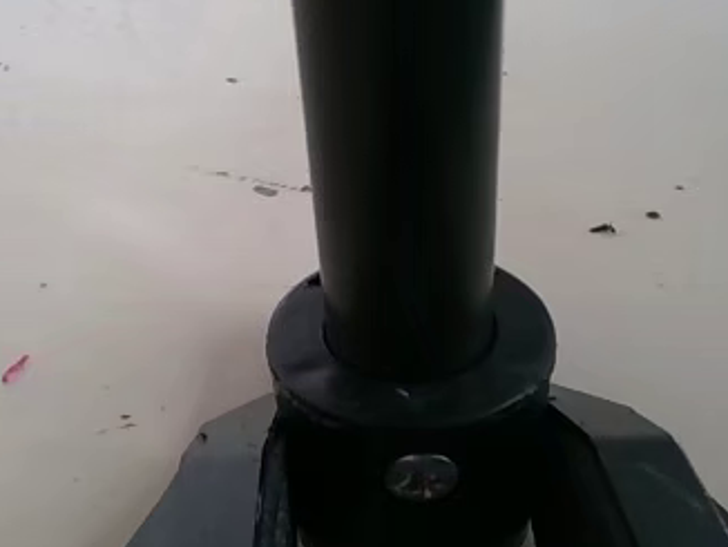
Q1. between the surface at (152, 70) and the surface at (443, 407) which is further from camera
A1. The surface at (152, 70)

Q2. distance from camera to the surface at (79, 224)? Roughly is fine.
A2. 5 inches

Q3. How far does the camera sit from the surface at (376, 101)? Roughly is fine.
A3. 3 inches

